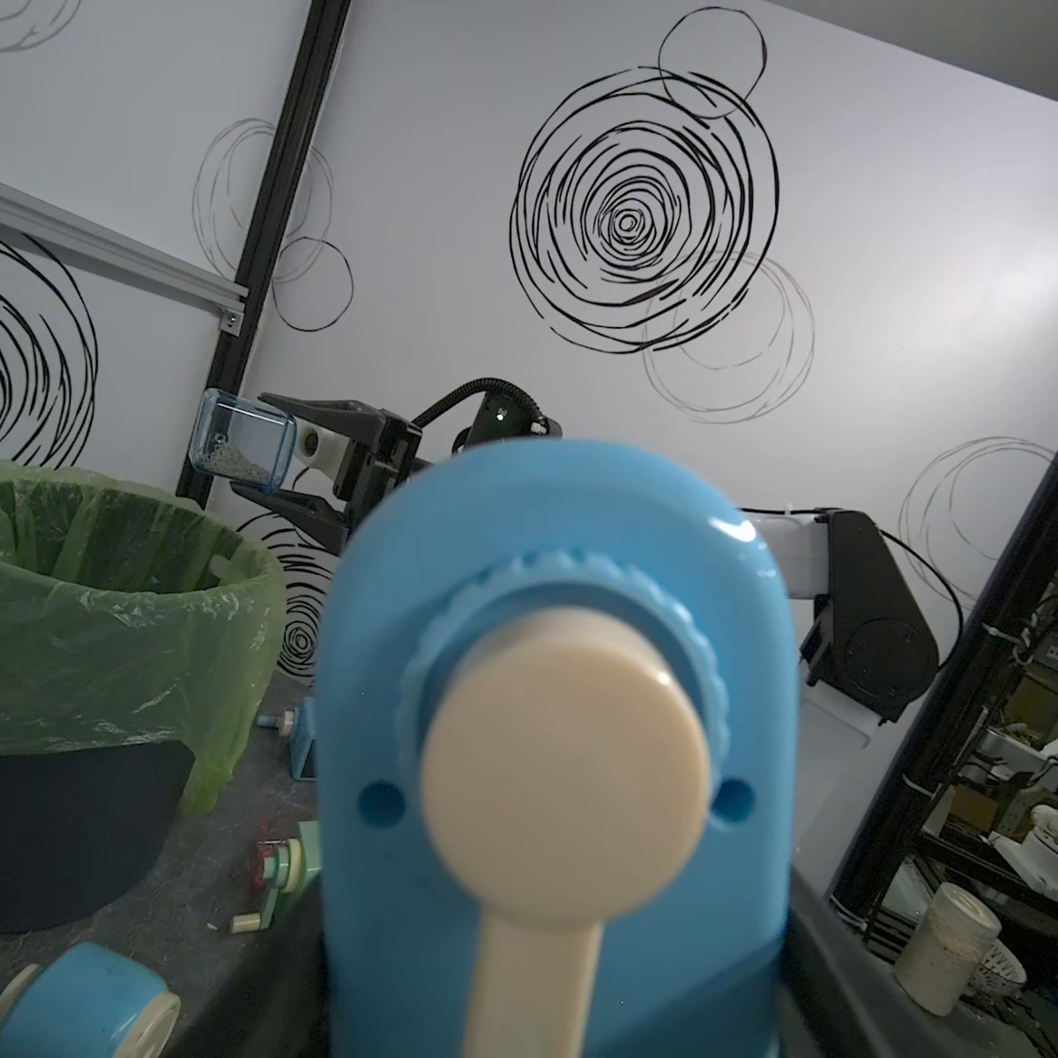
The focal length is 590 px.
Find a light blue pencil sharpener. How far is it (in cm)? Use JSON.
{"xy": [559, 670], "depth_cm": 5.6}
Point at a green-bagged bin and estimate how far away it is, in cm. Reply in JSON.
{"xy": [41, 611], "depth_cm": 32.4}
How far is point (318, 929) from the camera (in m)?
0.09
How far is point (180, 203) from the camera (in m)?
0.67
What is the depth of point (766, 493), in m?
0.73
